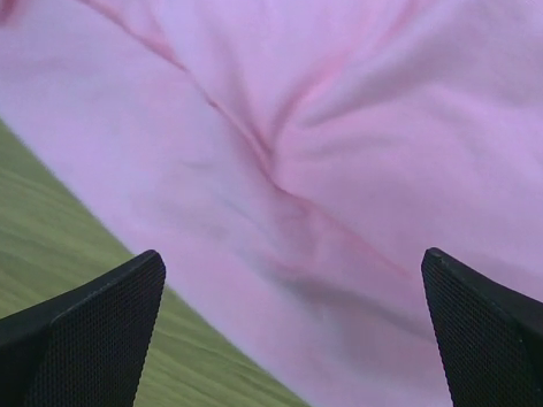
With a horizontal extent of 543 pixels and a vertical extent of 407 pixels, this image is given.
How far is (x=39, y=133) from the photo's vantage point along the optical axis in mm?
274

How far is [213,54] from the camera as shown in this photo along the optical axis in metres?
0.223

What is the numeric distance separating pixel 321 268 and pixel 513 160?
0.098 metres

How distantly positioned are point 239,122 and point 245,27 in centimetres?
4.5

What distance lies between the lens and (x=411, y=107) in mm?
192

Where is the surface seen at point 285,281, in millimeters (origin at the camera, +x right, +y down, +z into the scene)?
(7, 38, 224)

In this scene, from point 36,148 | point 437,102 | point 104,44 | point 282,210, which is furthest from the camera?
point 36,148

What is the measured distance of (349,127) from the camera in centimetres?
20.3

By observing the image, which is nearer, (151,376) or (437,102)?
(437,102)

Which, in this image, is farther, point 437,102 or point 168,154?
point 168,154

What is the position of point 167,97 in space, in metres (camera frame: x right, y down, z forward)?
(-0.053, -0.054, 0.235)

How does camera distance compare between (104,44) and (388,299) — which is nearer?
(388,299)

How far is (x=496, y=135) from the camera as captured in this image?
181 mm

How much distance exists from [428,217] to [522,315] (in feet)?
0.370

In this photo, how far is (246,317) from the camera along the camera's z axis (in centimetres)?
23.4

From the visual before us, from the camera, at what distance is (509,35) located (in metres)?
0.176

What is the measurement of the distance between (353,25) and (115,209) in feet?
0.528

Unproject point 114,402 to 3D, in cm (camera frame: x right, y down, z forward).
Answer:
(-3.9, 5.0, 11.6)

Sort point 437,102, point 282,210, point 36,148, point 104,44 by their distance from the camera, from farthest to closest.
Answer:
1. point 36,148
2. point 104,44
3. point 282,210
4. point 437,102

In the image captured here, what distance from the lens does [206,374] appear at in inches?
9.75

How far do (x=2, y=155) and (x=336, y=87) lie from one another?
0.217m

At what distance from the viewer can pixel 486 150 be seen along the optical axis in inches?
7.21

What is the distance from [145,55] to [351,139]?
117 mm
